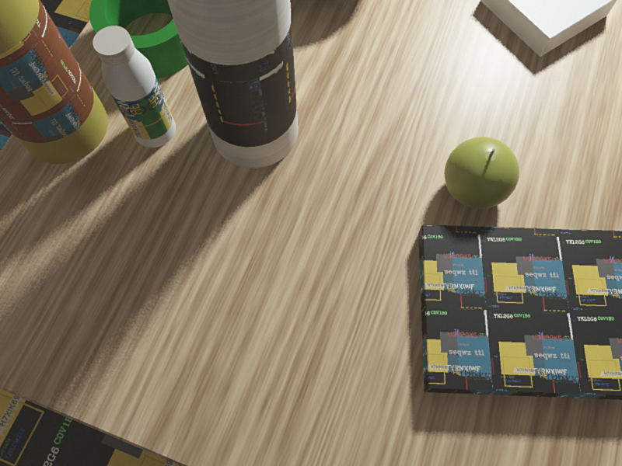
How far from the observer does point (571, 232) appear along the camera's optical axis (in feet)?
1.650

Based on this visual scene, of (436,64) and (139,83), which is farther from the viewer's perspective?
(436,64)

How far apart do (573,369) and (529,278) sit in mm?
81

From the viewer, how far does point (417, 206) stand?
53.9cm

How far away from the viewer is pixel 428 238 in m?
0.503

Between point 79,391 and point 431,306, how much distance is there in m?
0.308

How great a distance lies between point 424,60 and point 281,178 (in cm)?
20.8

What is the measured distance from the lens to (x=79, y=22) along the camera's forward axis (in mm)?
1729

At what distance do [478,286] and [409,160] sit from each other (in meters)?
0.148

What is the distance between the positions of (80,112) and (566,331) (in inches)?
18.64

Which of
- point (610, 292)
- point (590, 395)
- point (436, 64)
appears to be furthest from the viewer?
point (436, 64)

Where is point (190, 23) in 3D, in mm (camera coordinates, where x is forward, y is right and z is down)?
(385, -82, -144)

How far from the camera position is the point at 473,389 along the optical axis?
452 mm

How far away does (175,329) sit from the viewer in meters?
0.496

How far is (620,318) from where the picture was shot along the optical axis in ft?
1.551

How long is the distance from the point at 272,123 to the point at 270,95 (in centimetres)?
4.1

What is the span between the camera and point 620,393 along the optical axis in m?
0.449

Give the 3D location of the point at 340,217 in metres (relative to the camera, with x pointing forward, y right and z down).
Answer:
(0.536, 0.028, -0.014)

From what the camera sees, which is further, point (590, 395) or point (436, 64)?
point (436, 64)

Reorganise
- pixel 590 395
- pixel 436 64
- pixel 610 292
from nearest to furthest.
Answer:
pixel 590 395
pixel 610 292
pixel 436 64

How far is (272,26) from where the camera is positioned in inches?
15.68

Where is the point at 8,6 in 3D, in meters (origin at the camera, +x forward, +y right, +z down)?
(0.403, -0.217, -0.163)
